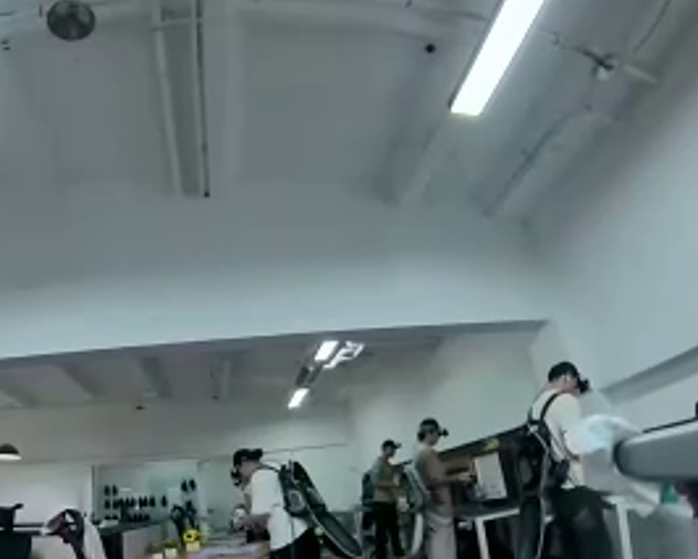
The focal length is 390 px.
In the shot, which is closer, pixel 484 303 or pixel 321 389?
pixel 484 303

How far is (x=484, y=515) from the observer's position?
287.6cm

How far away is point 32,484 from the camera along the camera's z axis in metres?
3.451

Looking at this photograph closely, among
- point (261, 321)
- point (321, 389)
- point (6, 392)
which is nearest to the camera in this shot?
point (261, 321)

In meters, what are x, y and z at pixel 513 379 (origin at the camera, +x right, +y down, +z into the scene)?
(1.680, 0.941, 3.920)

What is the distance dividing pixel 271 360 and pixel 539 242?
137.66 inches

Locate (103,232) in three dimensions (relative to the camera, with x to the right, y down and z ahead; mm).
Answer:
(-1802, -432, 2652)

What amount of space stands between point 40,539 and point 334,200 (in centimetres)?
317.9

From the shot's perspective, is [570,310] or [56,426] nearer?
[570,310]

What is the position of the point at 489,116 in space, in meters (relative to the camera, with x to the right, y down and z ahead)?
(1.063, -1.228, 3.027)

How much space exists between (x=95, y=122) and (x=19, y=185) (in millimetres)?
930

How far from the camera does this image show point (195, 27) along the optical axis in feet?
6.489

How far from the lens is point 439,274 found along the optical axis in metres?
3.235

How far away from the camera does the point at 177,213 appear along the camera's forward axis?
9.503 ft

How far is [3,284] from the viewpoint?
2.209 meters

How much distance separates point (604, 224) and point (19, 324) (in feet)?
14.402

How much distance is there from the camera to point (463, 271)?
331.8 centimetres

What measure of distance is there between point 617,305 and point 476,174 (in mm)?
1542

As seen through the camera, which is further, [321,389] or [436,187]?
[321,389]

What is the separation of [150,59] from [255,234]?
4.591 ft

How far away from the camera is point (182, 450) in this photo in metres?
4.391

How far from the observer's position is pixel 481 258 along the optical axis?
345.3 cm

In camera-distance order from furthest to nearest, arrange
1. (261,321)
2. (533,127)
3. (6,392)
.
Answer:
(6,392)
(533,127)
(261,321)
